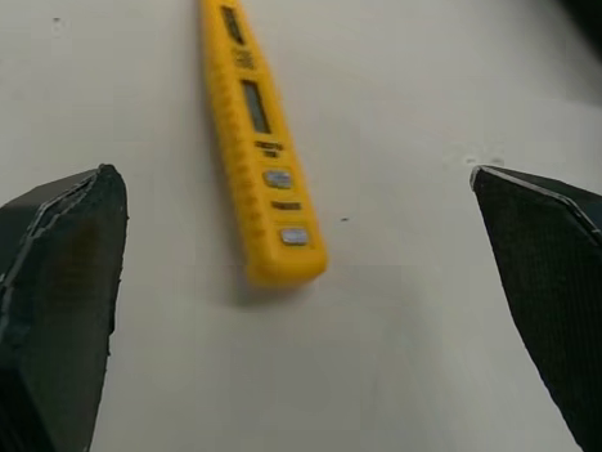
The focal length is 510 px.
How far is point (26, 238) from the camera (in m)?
0.063
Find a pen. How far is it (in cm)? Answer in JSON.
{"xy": [254, 117], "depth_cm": 11.9}
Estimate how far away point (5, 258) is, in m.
0.060
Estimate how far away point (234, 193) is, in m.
0.111
